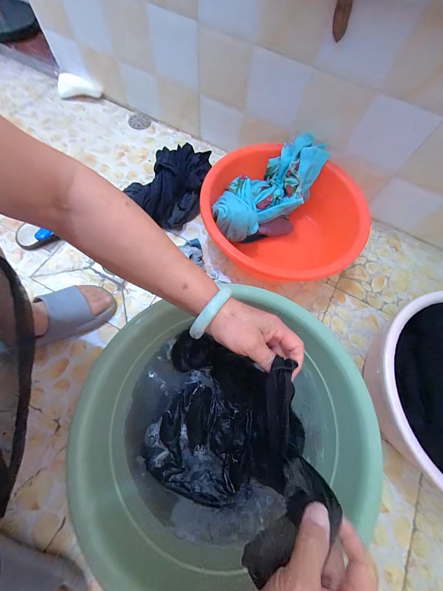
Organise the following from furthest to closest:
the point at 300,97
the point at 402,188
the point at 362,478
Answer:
the point at 300,97 > the point at 402,188 > the point at 362,478

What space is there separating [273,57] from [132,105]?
44.6 centimetres

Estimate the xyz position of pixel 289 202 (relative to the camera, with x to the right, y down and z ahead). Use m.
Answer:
(0.168, -0.231, 0.586)

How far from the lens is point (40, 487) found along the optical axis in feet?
1.443

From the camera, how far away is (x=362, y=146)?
2.146 ft

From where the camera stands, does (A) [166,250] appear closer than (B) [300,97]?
Yes

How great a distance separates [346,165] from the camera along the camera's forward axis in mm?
638

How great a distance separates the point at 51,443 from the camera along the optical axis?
46.2 cm

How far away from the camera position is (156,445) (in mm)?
412

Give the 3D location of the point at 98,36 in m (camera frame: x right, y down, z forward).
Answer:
(-0.315, -0.662, 0.605)

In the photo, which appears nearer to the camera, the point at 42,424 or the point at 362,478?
the point at 362,478

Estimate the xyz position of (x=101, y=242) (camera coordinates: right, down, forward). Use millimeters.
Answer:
(-125, -55, 247)

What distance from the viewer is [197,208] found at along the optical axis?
670 millimetres

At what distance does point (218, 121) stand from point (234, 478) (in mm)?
875

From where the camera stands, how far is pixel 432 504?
460 millimetres

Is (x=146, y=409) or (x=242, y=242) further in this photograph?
(x=242, y=242)

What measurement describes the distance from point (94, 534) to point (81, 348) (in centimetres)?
32.8

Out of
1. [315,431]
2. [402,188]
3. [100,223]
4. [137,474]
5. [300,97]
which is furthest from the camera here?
[300,97]

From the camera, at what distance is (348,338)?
586 millimetres

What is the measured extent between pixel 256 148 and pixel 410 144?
0.411 metres

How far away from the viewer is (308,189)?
633 mm

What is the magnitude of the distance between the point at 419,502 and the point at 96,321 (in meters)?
0.761

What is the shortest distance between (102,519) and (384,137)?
97.7 centimetres
